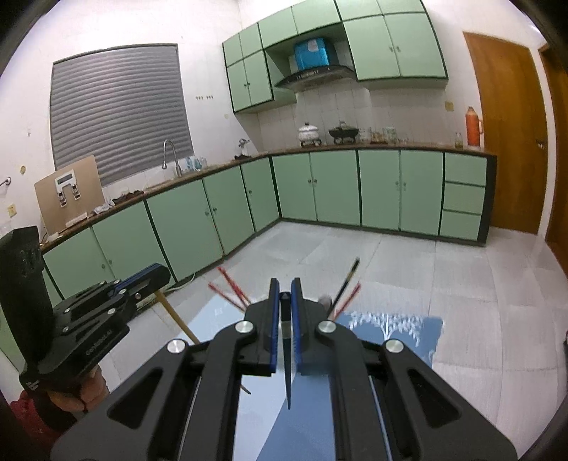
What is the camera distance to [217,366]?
5.7 centimetres

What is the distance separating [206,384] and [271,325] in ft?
0.13

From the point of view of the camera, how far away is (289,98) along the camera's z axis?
2145 millimetres

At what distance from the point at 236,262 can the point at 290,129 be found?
68.25 inches

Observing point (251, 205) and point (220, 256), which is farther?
point (251, 205)

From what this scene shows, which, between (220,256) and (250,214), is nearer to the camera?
(220,256)

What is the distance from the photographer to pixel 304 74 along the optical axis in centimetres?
163.9

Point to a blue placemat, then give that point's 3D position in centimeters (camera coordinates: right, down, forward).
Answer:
(390, 329), at (23.3, 21.7, 40.6)

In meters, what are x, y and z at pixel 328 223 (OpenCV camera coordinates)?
(0.430, -0.088, 2.166)

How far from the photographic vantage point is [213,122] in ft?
7.07

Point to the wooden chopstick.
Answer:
(174, 315)

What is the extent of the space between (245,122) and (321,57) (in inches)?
51.18

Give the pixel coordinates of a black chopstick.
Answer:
(287, 369)

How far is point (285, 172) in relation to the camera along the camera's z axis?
2171 mm

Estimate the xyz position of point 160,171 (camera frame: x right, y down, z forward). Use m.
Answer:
(-1.191, -0.584, 1.785)

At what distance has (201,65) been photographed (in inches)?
71.72

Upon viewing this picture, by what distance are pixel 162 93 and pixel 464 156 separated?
2.72m

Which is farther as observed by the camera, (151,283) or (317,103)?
(317,103)

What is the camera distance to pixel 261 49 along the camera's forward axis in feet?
5.61

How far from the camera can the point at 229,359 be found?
61 mm
